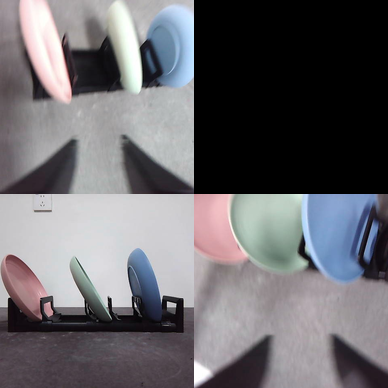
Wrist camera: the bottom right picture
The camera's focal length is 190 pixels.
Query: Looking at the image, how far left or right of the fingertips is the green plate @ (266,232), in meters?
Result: 0.066 meters to the left
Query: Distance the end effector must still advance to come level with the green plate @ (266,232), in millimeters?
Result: 295 millimeters
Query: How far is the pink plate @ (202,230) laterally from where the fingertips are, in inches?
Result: 9.0 inches to the left
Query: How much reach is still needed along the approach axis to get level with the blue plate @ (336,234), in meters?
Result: 0.220 meters
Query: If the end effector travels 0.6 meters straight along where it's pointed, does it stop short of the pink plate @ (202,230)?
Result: Nope
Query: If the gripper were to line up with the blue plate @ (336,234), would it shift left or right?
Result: Right
